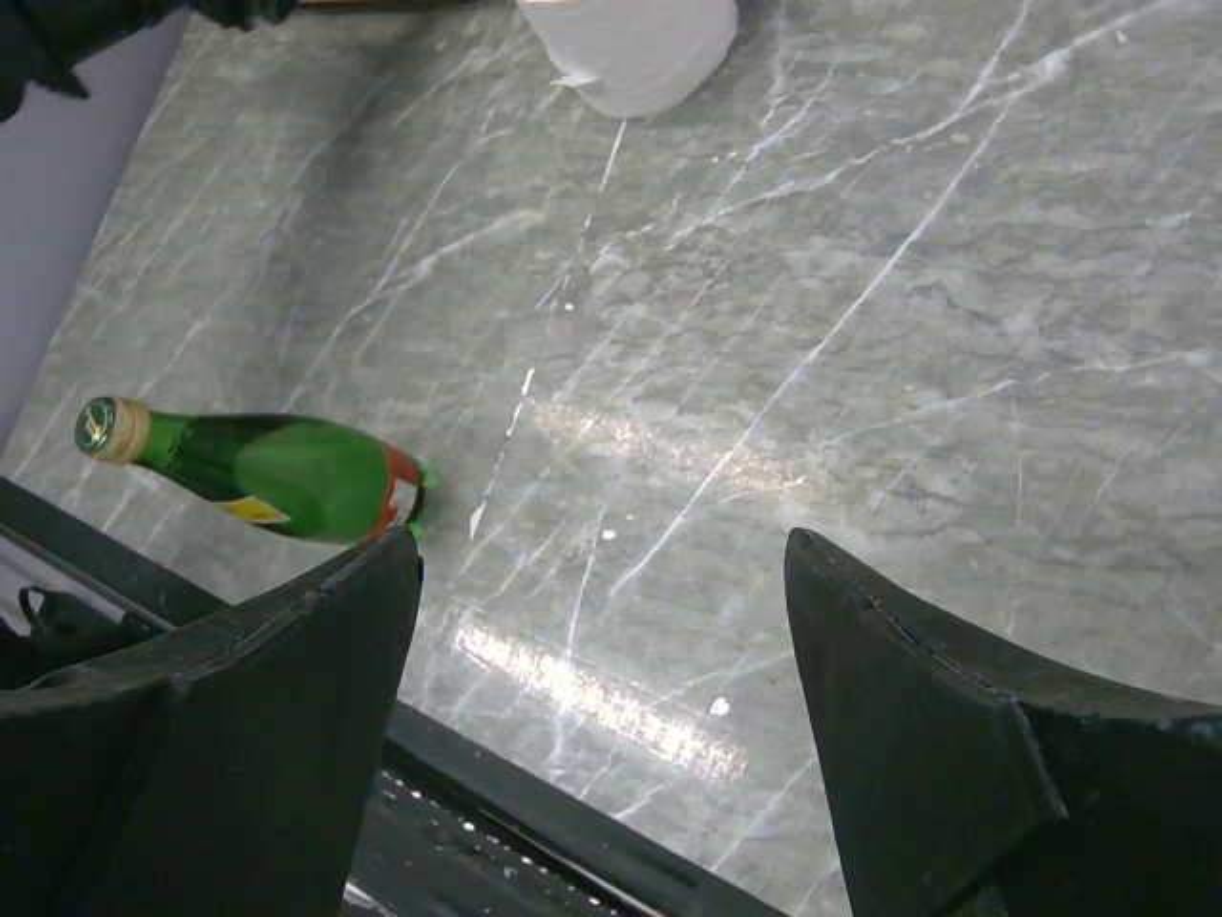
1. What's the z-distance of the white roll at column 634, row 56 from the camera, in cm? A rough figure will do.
42 centimeters
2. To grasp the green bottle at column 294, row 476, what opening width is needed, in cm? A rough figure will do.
5 centimeters
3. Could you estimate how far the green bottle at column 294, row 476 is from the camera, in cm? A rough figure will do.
38 centimeters
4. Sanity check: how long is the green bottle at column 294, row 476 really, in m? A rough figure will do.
0.18 meters
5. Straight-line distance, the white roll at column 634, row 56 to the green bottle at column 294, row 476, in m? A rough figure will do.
0.29 meters
